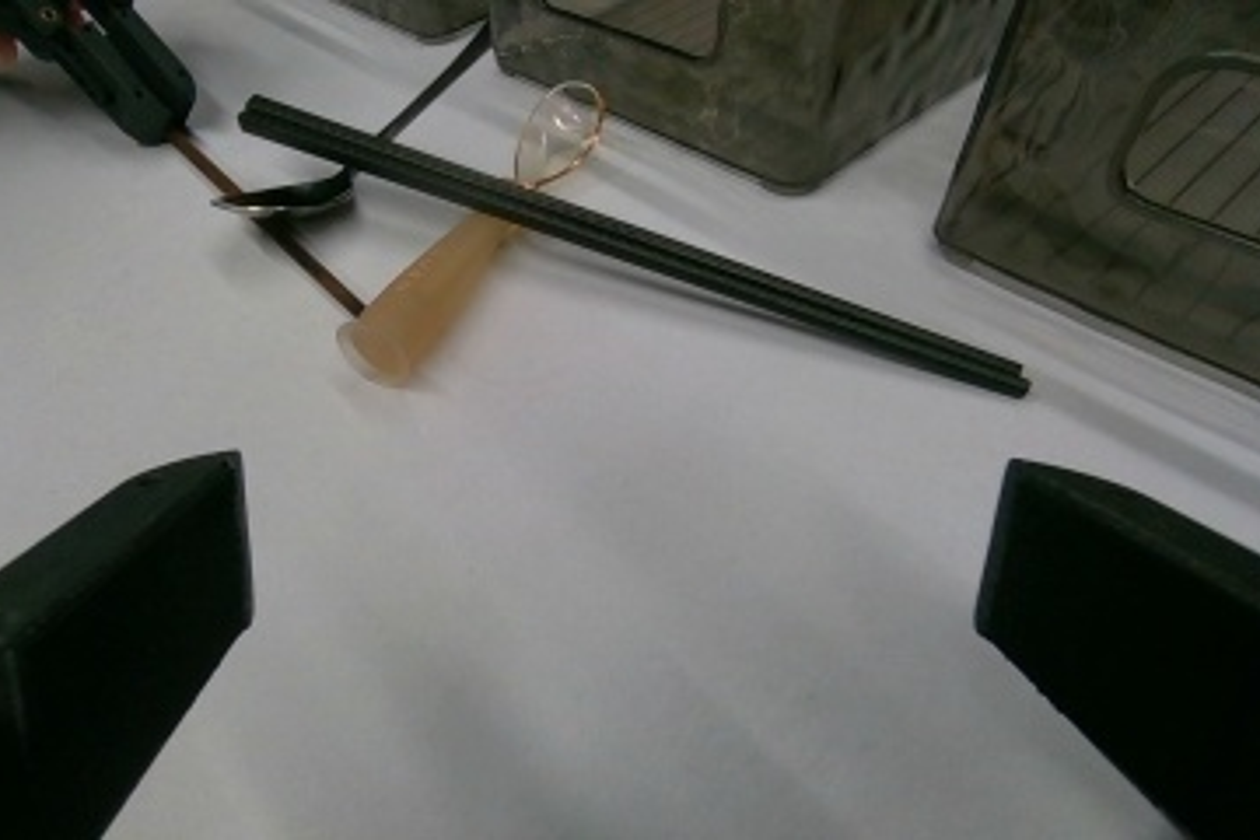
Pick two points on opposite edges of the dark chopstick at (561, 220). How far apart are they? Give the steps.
Physical size ≈ 23.3 cm
Endpoints: (245, 110), (1028, 384)
Size in the image = sqrt((1028 - 245)^2 + (384 - 110)^2) = 830 px
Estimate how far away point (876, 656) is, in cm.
13.7
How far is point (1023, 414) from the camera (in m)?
0.17
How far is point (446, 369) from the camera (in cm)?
19.6
